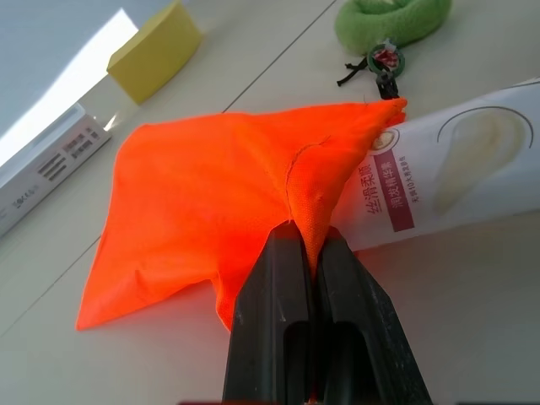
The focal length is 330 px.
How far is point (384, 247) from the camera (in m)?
0.12
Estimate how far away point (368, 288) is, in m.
0.07
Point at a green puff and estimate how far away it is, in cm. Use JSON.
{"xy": [364, 21], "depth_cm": 21.2}
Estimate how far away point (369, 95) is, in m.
0.19
